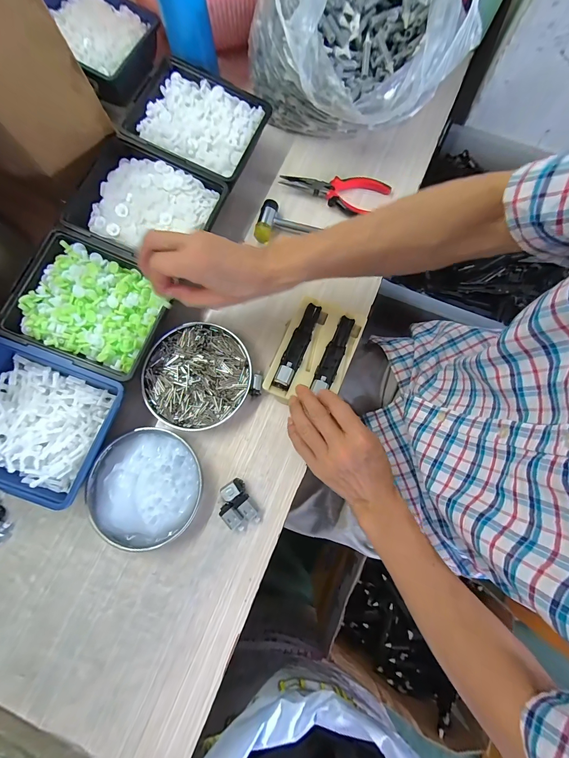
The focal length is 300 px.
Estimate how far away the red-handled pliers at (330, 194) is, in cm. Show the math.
Edges: (282, 184), (391, 187)
True span across the view ≈ 16.0 cm
Span in pixels = √((391 - 282)² + (187 - 184)²) = 109 px
Depth = focal length · true span / span in pixels = 300 · 16.0 / 109 = 44.0 cm
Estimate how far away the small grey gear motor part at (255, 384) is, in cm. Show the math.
Edges: (258, 372), (254, 396)
True span across the view ≈ 3.1 cm
Span in pixels = √((258 - 254)² + (396 - 372)²) = 24 px
Depth = focal length · true span / span in pixels = 300 · 3.1 / 24 = 38.8 cm
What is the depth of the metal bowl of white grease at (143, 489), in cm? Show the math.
Edges: (143, 427), (143, 551)
True span across the view ≈ 14.6 cm
Span in pixels = 551 - 427 = 124 px
Depth = focal length · true span / span in pixels = 300 · 14.6 / 124 = 35.3 cm
